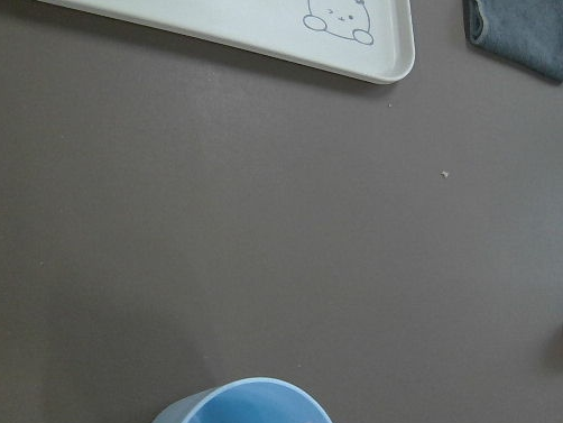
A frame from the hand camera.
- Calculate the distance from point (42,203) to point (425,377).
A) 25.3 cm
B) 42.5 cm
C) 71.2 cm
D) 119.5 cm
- A)
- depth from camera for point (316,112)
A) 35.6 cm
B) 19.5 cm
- A)
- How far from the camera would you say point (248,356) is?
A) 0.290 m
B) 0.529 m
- A)
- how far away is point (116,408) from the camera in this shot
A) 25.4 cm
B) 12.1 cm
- A)
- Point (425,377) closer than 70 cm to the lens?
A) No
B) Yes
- B)
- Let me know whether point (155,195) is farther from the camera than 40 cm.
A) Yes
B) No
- B)
